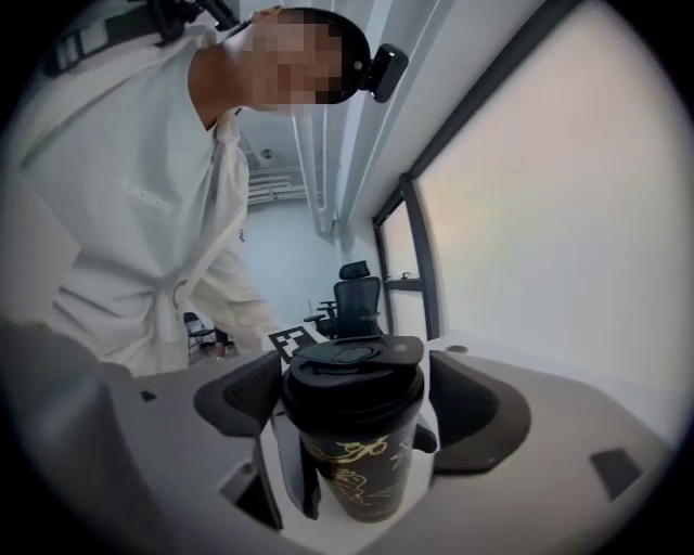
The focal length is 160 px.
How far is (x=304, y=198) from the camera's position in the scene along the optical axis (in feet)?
11.05

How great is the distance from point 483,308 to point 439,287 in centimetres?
41.2

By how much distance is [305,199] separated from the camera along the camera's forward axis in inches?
132.62

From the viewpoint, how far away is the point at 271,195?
3011 mm

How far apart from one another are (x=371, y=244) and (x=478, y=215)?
1632 millimetres

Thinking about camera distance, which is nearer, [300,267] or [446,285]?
[446,285]

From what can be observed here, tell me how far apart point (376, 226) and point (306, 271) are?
5.572 feet

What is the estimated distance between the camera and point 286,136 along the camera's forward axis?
1.96 meters

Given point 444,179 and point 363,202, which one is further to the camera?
point 363,202

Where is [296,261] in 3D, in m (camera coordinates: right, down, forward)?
(-1.042, -0.253, 3.218)

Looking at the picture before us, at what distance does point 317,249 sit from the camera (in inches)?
129.52

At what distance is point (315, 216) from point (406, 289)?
1.80m

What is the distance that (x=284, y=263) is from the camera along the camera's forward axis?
10.456 feet

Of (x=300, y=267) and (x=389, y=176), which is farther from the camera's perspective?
(x=300, y=267)

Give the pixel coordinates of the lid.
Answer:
[352,374]

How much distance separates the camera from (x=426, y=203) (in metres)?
1.18

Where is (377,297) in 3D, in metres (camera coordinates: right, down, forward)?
(0.294, 0.232, 1.611)

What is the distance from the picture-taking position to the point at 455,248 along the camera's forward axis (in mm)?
958
